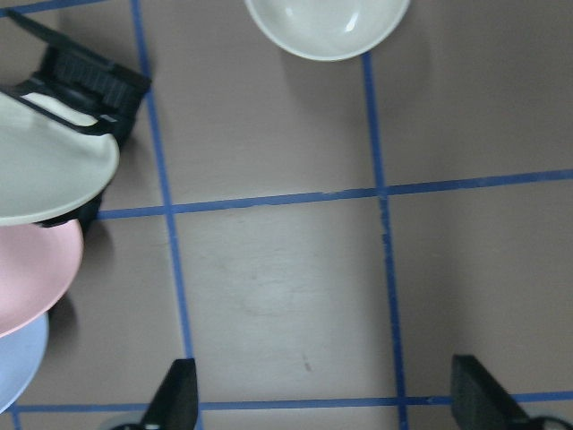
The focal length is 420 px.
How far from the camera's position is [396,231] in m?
0.451

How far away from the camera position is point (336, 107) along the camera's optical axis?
44.2 cm

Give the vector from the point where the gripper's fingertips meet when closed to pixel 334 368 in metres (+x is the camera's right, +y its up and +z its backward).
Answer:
(0.040, -0.116, -0.315)

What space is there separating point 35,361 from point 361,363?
0.356m

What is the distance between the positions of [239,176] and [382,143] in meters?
0.159

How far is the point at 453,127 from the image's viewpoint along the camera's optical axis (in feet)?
1.420

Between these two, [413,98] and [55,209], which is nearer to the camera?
[55,209]

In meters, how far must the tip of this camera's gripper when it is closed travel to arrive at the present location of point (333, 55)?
0.305

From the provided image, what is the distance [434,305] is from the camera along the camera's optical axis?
456 millimetres

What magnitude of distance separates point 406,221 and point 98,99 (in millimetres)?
357

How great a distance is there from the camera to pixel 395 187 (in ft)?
1.462

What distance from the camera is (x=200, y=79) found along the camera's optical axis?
453mm

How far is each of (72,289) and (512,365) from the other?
0.512 m

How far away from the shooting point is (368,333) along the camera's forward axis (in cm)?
46.7

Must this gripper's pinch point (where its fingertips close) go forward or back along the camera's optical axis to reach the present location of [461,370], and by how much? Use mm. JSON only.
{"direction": "back", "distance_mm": 24}

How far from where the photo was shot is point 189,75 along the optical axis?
453 millimetres

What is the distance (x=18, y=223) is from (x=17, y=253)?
0.127 metres

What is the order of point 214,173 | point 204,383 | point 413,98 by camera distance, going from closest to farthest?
point 413,98 < point 214,173 < point 204,383

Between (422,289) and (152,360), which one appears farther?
(152,360)

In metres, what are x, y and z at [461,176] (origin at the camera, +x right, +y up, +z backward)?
(0.182, 0.042, -0.438)

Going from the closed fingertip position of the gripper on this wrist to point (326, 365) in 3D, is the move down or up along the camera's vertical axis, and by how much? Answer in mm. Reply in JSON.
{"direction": "down", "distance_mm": 113}

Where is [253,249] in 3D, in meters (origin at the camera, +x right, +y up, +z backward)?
(-0.040, -0.037, -0.469)

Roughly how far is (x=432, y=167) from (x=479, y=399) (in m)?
0.346

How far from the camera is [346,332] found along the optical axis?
46.9 centimetres

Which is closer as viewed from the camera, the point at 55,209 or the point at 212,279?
the point at 55,209

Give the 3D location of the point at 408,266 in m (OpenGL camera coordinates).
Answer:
(0.131, -0.054, -0.454)

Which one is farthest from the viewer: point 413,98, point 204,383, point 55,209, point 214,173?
point 204,383
